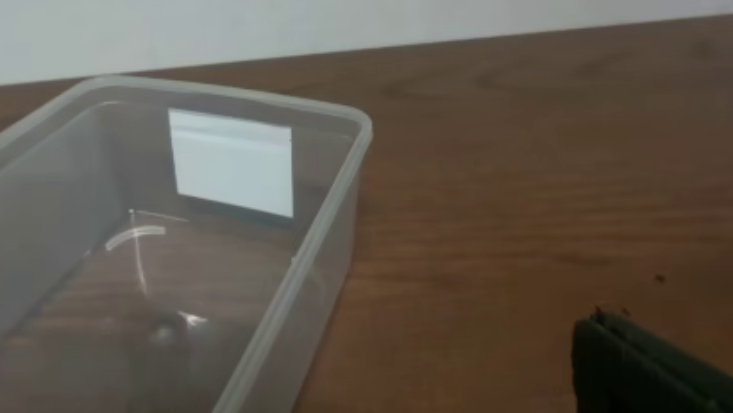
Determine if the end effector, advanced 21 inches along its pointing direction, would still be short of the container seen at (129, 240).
No
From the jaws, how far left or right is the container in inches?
left 4.2
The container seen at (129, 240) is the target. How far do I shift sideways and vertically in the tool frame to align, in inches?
left 4.2, then down 6.0
